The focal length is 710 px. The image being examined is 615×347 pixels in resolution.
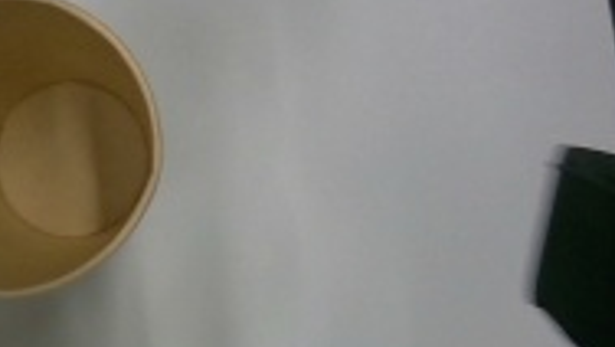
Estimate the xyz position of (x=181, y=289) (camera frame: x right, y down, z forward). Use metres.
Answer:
(-0.043, 0.040, 0.241)

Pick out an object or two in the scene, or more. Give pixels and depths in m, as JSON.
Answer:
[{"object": "cup", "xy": [14, 145], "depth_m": 0.235}]

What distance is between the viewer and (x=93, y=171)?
0.780 feet

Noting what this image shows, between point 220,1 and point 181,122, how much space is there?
44mm

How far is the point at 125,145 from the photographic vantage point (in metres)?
0.239

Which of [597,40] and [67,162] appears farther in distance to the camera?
[597,40]

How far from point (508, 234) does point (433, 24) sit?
0.245 ft

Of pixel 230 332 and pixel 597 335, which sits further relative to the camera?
pixel 230 332

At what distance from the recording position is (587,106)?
259mm

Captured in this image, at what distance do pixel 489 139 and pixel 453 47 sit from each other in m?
0.033

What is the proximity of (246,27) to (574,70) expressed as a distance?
111mm

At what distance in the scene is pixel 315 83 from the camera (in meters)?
0.248

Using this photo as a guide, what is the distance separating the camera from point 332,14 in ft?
0.819

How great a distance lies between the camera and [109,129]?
9.40 inches

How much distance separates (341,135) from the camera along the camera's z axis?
0.249 m

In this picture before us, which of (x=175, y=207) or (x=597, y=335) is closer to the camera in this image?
(x=597, y=335)

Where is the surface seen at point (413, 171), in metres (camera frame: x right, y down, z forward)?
(0.034, -0.001, 0.251)

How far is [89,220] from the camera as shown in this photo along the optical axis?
23.7cm
